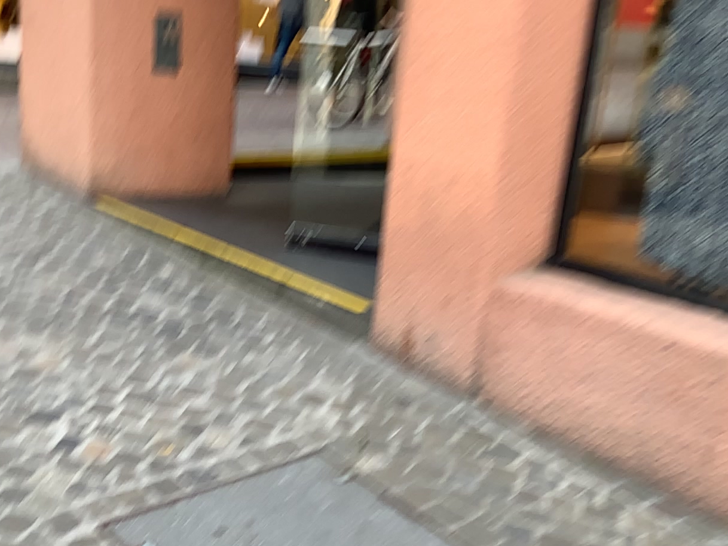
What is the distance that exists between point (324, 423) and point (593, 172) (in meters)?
1.20

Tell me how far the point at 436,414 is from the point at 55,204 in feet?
9.04

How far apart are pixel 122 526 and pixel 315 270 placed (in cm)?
188

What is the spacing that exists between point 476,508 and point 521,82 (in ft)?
4.19

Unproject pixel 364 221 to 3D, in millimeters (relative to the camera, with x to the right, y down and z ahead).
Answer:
(0, -240, 4495)

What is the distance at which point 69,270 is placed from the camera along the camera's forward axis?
397 cm

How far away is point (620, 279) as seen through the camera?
318cm

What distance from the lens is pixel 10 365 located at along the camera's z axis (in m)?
3.09

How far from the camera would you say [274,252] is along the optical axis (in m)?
4.22

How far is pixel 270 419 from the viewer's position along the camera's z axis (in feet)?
9.51

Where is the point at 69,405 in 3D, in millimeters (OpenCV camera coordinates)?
(-911, 408, 2861)

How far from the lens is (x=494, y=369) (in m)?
3.14

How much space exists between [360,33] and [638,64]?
138 centimetres

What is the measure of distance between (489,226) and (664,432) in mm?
824

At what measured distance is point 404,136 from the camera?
3273 mm

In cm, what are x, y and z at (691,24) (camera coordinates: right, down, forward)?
(104, -79, 319)

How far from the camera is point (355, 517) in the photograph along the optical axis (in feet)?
7.94

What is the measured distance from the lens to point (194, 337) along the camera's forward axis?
3433 millimetres
